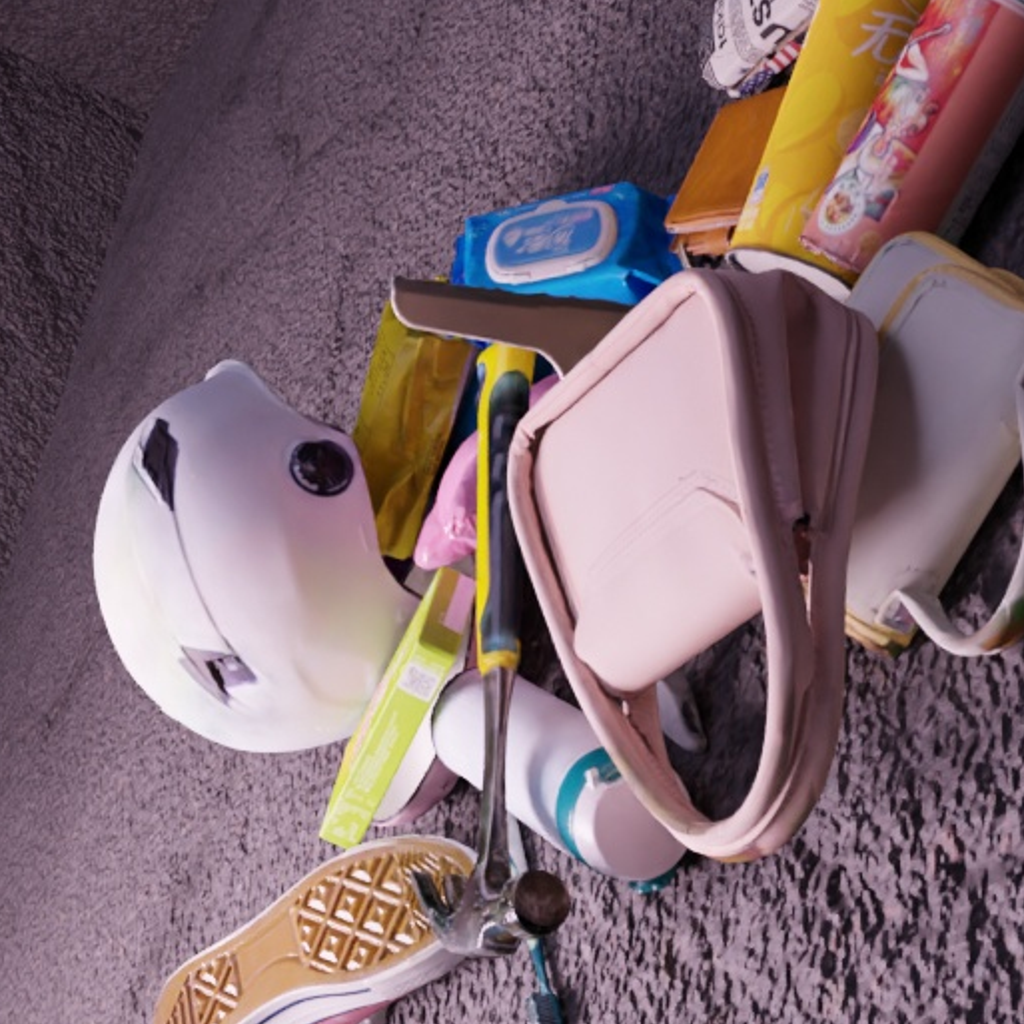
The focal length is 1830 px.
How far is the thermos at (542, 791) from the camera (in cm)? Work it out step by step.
Opposite edges: (448, 685), (680, 861)
Physical span across the view ≈ 15.1 cm
Span in pixels = sqrt((680 - 448)^2 + (861 - 685)^2) = 291 px
Depth = focal length * physical span / span in pixels = 1830 * 15.1 / 291 = 95.0 cm
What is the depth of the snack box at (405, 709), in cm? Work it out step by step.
Opposite edges: (469, 577), (333, 846)
Physical span across the view ≈ 17.6 cm
Span in pixels = sqrt((469 - 333)^2 + (846 - 577)^2) = 301 px
Depth = focal length * physical span / span in pixels = 1830 * 17.6 / 301 = 107.0 cm
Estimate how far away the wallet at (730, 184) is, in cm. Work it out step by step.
Opposite edges: (748, 96), (686, 261)
Physical span across the view ≈ 10.2 cm
Span in pixels = sqrt((748 - 686)^2 + (261 - 96)^2) = 176 px
Depth = focal length * physical span / span in pixels = 1830 * 10.2 / 176 = 106.1 cm
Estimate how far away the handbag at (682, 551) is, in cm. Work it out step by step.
Opposite edges: (742, 270), (682, 846)
Physical span across the view ≈ 24.6 cm
Span in pixels = sqrt((742 - 682)^2 + (846 - 270)^2) = 579 px
Depth = focal length * physical span / span in pixels = 1830 * 24.6 / 579 = 77.8 cm
